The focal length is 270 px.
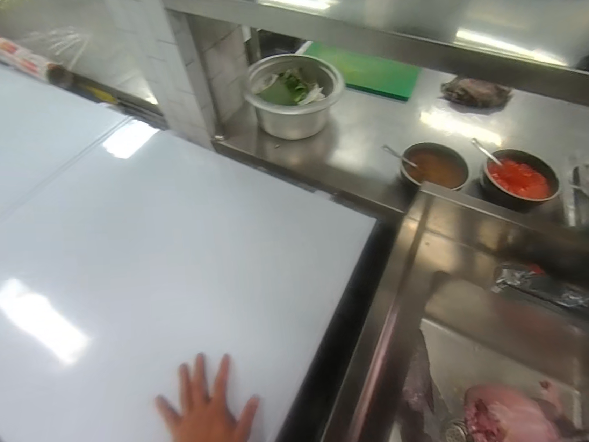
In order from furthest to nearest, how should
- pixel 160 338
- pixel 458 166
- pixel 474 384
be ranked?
pixel 160 338, pixel 474 384, pixel 458 166

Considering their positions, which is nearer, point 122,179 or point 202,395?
point 202,395

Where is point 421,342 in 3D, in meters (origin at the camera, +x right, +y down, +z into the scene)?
(0.355, 0.339, 0.754)

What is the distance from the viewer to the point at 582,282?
21.39 inches

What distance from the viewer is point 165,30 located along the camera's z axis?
62.6cm

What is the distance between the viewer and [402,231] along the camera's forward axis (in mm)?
641

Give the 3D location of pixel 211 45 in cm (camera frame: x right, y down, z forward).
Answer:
(-22.7, -48.0, 73.8)

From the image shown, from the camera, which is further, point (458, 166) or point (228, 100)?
point (228, 100)

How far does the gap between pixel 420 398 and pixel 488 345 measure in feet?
0.823

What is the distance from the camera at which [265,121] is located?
0.836 m

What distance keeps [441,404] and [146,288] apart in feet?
3.281

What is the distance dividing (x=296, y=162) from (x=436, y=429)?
33.05 inches

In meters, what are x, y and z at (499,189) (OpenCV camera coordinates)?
(0.510, -0.079, 0.674)

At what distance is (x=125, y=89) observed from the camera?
101.6 centimetres

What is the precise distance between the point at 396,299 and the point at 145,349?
3.168 feet

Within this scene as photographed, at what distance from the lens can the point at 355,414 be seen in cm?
46.1

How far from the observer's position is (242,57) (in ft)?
2.843

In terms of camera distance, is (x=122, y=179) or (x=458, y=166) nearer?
(x=458, y=166)

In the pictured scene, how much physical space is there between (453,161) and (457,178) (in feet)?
0.149

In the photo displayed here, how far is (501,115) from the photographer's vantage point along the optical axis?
99.4cm

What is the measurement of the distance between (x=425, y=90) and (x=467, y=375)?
3.137 ft

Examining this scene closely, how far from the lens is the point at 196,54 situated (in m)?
0.660

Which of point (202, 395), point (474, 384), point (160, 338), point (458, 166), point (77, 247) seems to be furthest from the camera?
point (160, 338)
